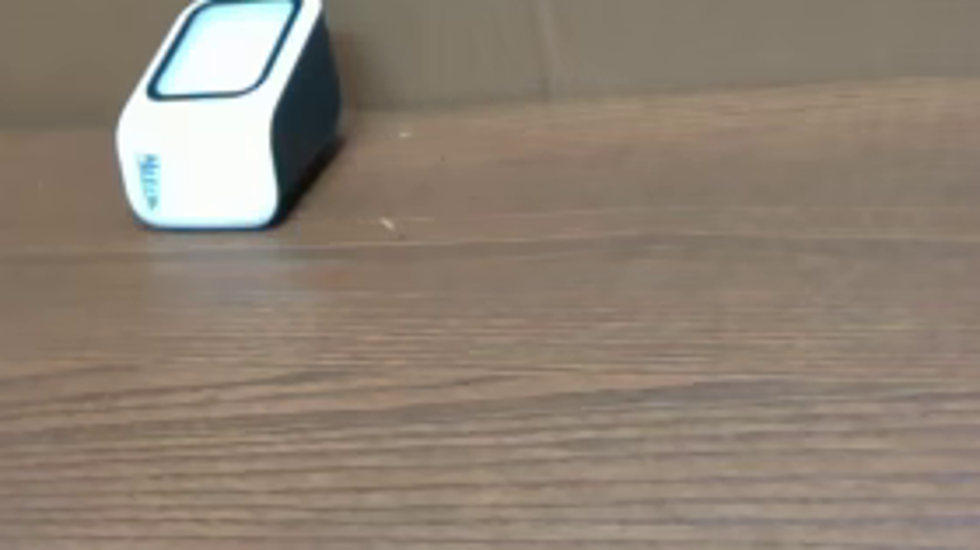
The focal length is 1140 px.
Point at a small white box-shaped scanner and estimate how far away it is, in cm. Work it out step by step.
Pixel: (232, 117)
Endpoints: (121, 118), (341, 100)
Span in pixels = √((341 − 121)² + (118 − 100)²) = 221 px
True span ≈ 11.8 cm
Depth = focal length × true span / span in pixels = 1140 × 11.8 / 221 = 60.9 cm
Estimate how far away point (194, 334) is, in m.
0.497
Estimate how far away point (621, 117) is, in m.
0.620
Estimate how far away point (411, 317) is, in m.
0.477
